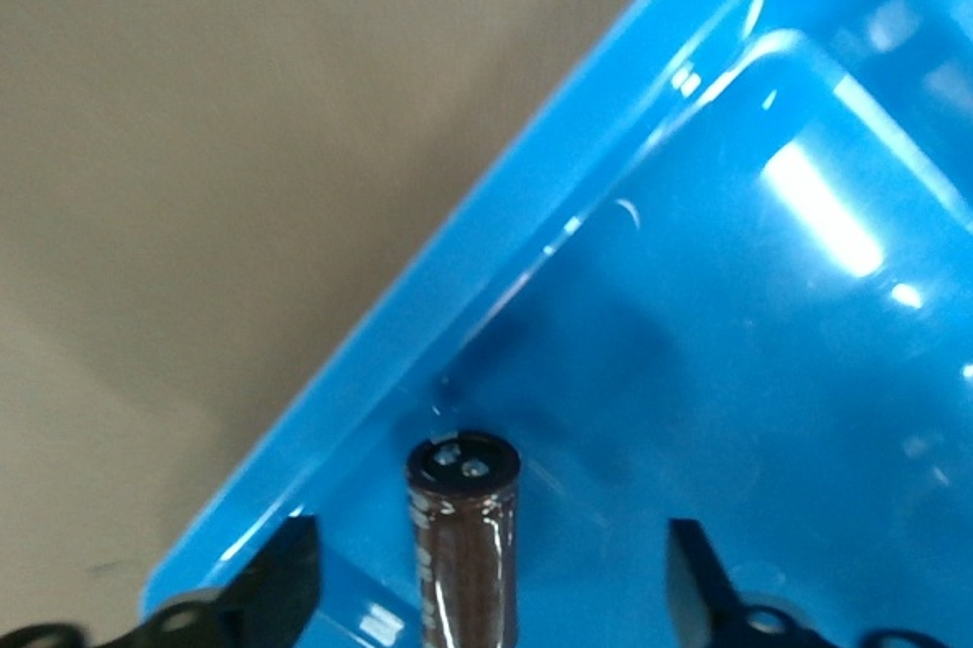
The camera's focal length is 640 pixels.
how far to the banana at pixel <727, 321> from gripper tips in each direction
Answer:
Not in frame.
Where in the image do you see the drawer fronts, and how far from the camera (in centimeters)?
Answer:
Not visible.
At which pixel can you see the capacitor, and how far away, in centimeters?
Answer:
<464, 551>, 15.9 cm
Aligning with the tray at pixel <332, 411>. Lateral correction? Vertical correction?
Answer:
Left: 3.4 cm, up: 4.3 cm.
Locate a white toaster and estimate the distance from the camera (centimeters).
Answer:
Can't see any white toaster.
